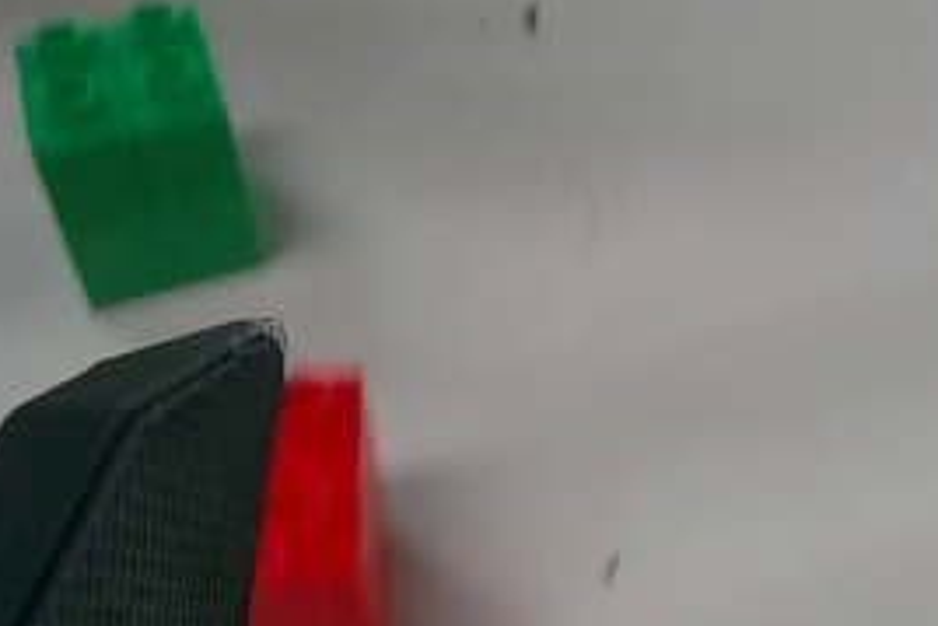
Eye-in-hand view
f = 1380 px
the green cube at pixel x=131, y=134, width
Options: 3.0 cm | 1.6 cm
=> 3.0 cm
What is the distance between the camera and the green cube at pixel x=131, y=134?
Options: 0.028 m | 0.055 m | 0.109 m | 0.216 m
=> 0.216 m
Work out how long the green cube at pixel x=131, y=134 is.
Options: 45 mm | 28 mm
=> 45 mm
